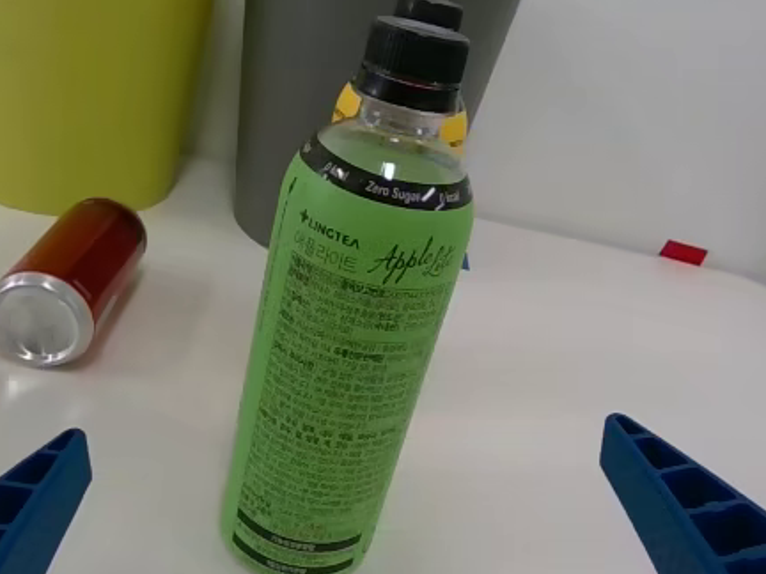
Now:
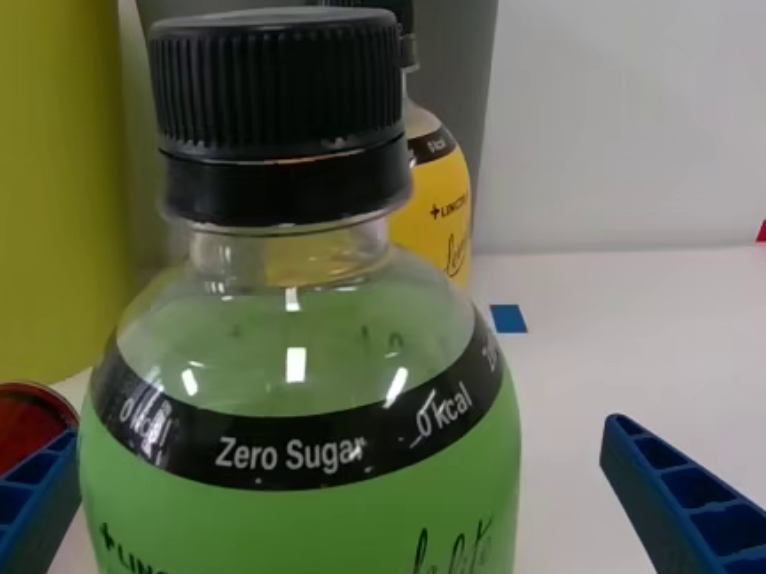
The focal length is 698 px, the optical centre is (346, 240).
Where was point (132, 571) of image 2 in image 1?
[314, 229]
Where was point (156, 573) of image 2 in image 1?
[327, 229]
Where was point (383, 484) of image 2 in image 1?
[424, 213]
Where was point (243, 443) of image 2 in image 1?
[377, 184]
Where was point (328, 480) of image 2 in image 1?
[406, 205]
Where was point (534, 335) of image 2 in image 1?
[475, 274]
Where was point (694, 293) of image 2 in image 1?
[599, 277]
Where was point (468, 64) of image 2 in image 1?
[480, 59]
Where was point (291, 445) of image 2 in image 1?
[394, 189]
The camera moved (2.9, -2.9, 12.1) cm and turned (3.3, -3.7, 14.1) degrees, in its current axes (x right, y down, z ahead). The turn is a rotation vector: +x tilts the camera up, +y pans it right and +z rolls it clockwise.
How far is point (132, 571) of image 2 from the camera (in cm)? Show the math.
Same point in image 1: (314, 229)
Lens distortion: small
Without the rotation = (314, 229) rotated by (-3.3, 3.7, -14.1) degrees = (362, 271)
Disparity in y = 271 − 571 = -300 px
Pixels from centre = 271 − 240 = 31 px
Depth = (focal length × move down − pixels from centre × move ahead) ÷ disparity = (698 × (-2.9) − 31 × 12.1) ÷ (-300) = (-2024.2 − 375.1) ÷ (-300) = -2399.3 ÷ (-300) = 8.0 cm
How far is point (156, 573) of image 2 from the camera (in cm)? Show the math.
Same point in image 1: (327, 229)
Lens distortion: small
Without the rotation = (327, 229) rotated by (-3.3, 3.7, -14.1) degrees = (374, 268)
Disparity in y = 268 − 573 = -305 px
Pixels from centre = 268 − 240 = 28 px
Depth = (focal length × move down − pixels from centre × move ahead) ÷ disparity = (698 × (-2.9) − 28 × 12.1) ÷ (-305) = (-2024.2 − 338.8) ÷ (-305) = -2363 ÷ (-305) = 7.7 cm
